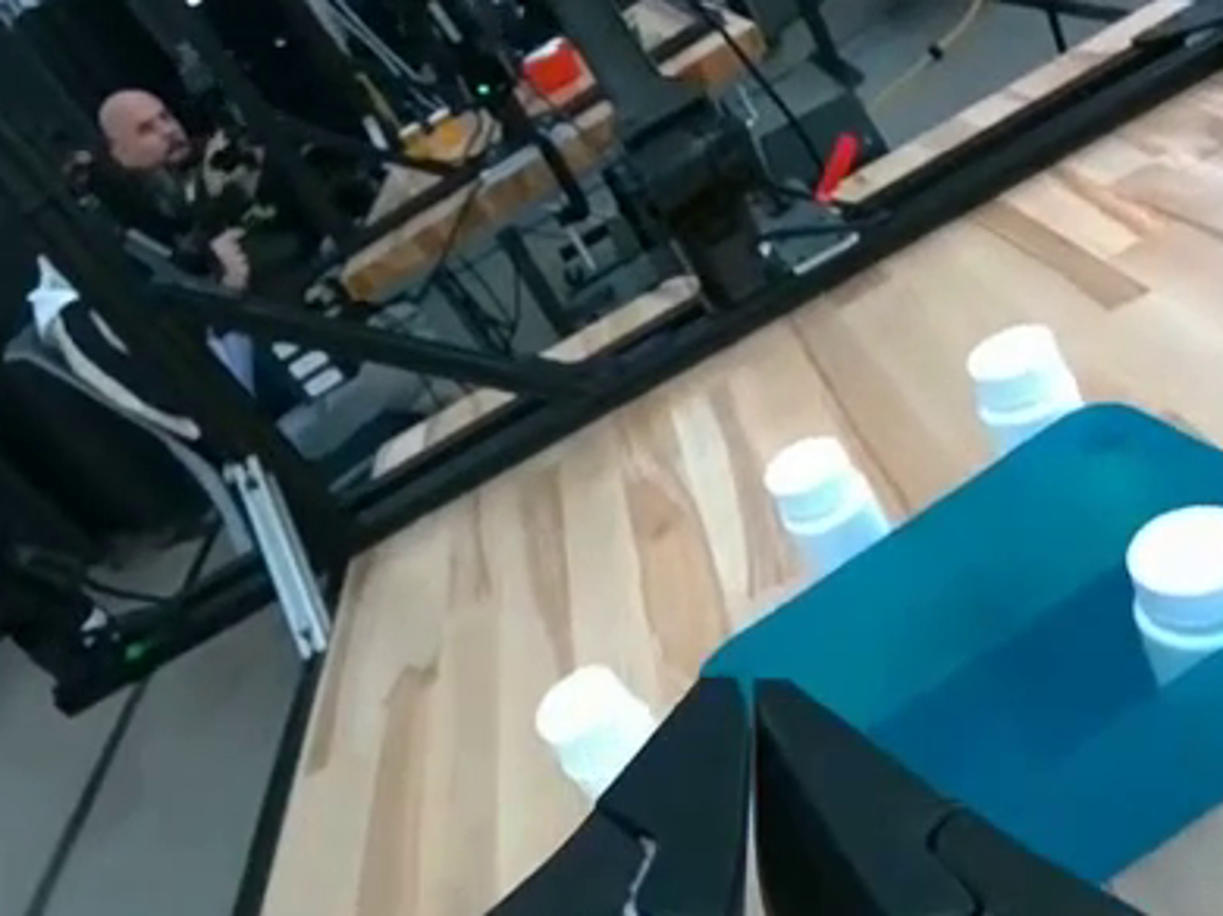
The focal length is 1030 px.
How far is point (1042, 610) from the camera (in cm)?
40.4
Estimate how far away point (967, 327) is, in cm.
59.4
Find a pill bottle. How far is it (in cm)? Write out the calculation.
Location: (1027, 387)
Edge pixels: (976, 405), (1063, 361)
Size in pixels = sqrt((1063 - 976)^2 + (405 - 361)^2) = 97 px
Actual size ≈ 3.7 cm
Depth = focal length * actual size / size in pixels = 1030 * 3.7 / 97 = 39.3 cm
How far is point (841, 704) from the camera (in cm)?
40.3
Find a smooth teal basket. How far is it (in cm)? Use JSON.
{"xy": [964, 641], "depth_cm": 40.6}
